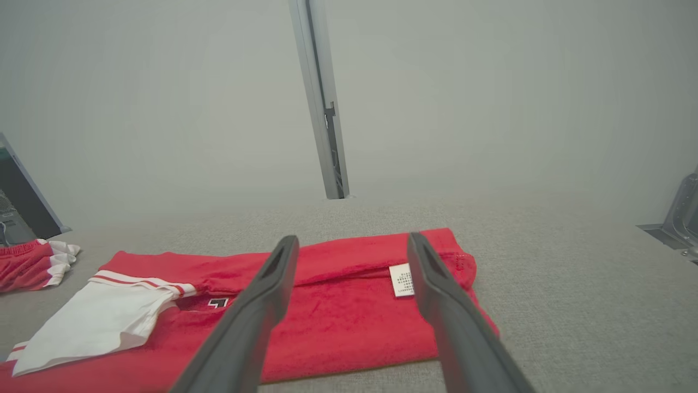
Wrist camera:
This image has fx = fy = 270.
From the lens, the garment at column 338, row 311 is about 23 cm away.
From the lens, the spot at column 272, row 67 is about 64 cm away.
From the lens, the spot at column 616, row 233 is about 30 cm away.
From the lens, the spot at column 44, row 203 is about 87 cm away.
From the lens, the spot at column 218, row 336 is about 6 cm away.
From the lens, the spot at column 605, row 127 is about 64 cm away.
